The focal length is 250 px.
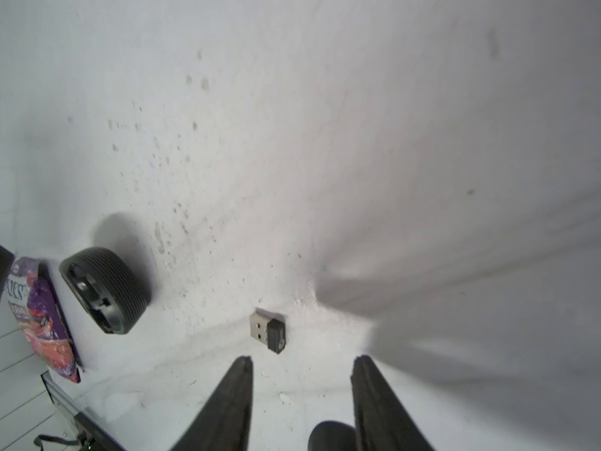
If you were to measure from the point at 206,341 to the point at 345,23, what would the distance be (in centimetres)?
16.6

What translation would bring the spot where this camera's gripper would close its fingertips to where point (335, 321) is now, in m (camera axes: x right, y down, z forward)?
(0.013, -0.014, 0.008)

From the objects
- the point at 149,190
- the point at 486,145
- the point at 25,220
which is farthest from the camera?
the point at 25,220

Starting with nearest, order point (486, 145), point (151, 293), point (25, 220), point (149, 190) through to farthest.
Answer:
point (486, 145)
point (149, 190)
point (151, 293)
point (25, 220)

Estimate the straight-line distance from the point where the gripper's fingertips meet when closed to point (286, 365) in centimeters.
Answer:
3.5

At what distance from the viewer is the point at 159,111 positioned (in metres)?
0.127

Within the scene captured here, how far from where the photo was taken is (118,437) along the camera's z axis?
32.8cm

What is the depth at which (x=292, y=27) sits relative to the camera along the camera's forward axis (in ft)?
0.269

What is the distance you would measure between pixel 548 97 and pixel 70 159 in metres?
0.272

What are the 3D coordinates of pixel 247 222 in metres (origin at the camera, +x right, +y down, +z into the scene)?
(-0.024, -0.001, 0.115)

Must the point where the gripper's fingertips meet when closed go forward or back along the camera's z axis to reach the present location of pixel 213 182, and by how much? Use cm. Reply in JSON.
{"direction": "forward", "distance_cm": 2.5}

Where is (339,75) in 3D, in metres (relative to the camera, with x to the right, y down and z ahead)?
(0.012, -0.043, 0.078)

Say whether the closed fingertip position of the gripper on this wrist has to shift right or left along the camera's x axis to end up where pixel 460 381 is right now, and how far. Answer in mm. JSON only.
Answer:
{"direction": "right", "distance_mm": 51}

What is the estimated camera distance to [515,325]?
71 millimetres

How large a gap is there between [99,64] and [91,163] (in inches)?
2.61

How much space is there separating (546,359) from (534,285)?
0.021 m

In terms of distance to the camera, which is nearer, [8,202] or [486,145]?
[486,145]

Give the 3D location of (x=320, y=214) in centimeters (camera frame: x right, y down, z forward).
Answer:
(0.7, -0.4, 9.5)

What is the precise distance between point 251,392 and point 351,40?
113 millimetres

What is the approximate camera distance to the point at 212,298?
0.473ft

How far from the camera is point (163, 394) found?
0.711ft

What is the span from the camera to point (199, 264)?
14.3 centimetres

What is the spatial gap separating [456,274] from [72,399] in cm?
59.8

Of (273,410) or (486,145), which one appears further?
(273,410)

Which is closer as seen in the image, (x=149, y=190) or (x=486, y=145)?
(x=486, y=145)

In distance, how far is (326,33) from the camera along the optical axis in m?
0.077

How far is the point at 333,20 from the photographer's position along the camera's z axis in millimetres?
75
